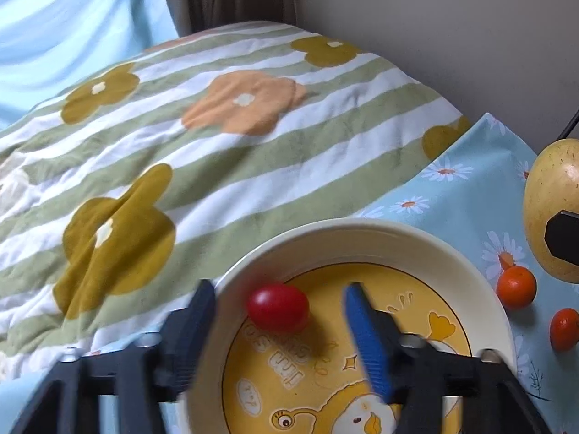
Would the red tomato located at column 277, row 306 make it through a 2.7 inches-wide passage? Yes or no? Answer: yes
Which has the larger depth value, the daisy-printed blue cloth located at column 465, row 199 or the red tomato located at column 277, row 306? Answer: daisy-printed blue cloth
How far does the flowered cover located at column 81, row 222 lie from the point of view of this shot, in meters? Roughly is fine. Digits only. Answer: 0.42
